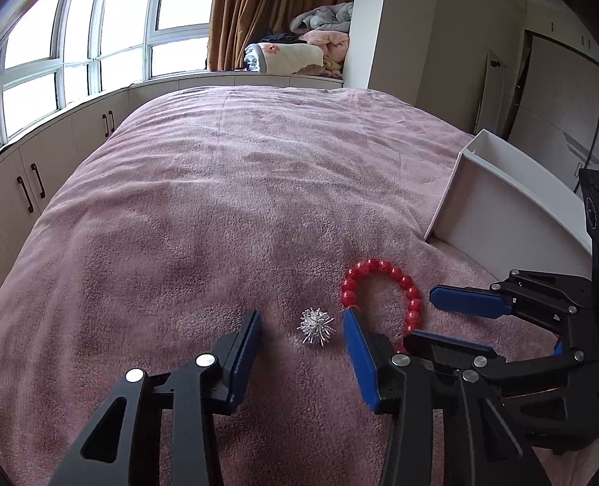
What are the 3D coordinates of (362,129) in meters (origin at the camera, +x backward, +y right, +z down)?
(-0.399, 0.114, -0.207)

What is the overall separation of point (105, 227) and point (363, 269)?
0.195 m

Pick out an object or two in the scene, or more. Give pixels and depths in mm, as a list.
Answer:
- pink blanket (218, 219): 166 mm
- little silver spiky ornament (315, 326): 120 mm

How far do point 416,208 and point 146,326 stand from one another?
0.253 meters

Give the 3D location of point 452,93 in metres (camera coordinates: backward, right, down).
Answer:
(-1.336, 1.168, -1.170)

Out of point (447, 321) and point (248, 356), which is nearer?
point (248, 356)

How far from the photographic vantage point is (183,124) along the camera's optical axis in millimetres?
320

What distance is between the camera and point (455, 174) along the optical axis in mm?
159

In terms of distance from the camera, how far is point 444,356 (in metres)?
0.095

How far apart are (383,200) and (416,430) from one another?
0.223 metres

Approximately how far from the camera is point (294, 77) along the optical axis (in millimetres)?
1316

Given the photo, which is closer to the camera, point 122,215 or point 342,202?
point 122,215

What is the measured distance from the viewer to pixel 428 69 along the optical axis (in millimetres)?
1182

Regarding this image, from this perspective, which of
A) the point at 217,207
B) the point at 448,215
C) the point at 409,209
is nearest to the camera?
the point at 217,207

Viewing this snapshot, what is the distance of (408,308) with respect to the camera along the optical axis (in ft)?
0.471

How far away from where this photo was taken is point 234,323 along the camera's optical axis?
113 millimetres

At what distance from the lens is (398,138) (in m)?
0.399

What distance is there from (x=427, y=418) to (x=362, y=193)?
21.5 cm
